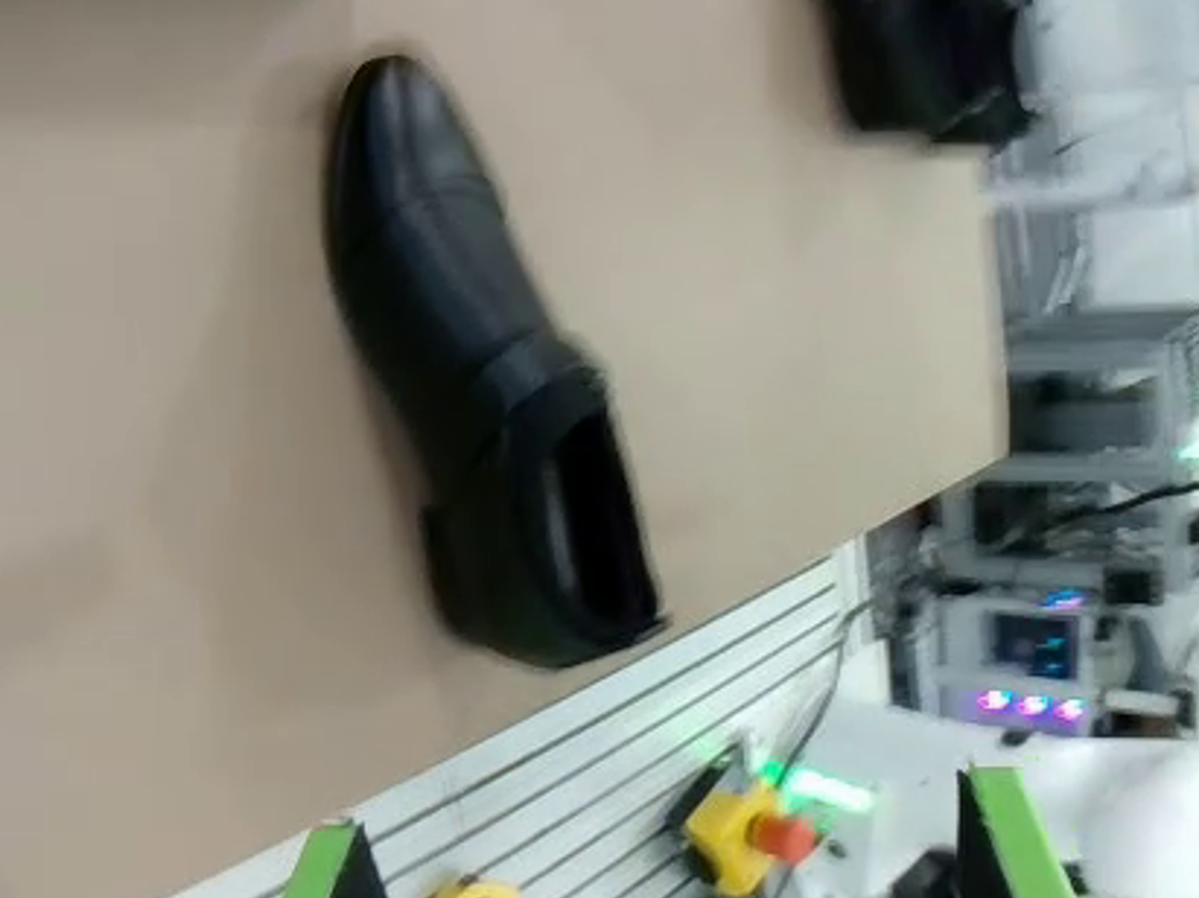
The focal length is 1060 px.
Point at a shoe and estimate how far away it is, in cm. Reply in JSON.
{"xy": [529, 517], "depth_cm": 40.7}
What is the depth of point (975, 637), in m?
2.882
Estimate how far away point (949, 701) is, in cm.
295.6
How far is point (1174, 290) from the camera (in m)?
3.483
